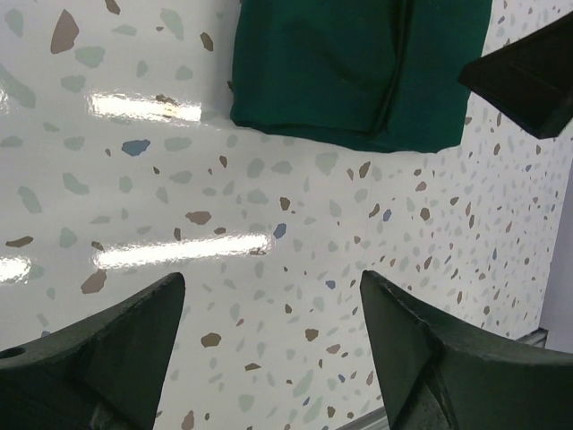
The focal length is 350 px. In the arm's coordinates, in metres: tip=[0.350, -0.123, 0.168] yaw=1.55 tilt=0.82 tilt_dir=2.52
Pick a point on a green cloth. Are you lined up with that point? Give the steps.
Green cloth: at (356, 75)
Where the gripper would land, going straight down: (179, 215)
Offset right in the image ≈ 0.136 m
Offset up in the image ≈ 0.111 m
Image right, in the arm's axes = (cos(yaw), sin(yaw)) = (cos(1.55), sin(1.55)) = (0.021, 1.000)
Image up, in the arm's axes = (-sin(yaw), cos(yaw)) = (-1.000, 0.021)
Move = offset right × image right + offset up × image up = 0.136 × (0.021, 1.000) + 0.111 × (-1.000, 0.021) = (-0.108, 0.138) m
Target = tip + move = (0.350, -0.123) + (-0.108, 0.138) = (0.242, 0.015) m
Length of the move = √((-0.108)² + 0.138²) = 0.175 m
Lined up (within 0.02 m)? 0.175 ≥ 0.02, so no
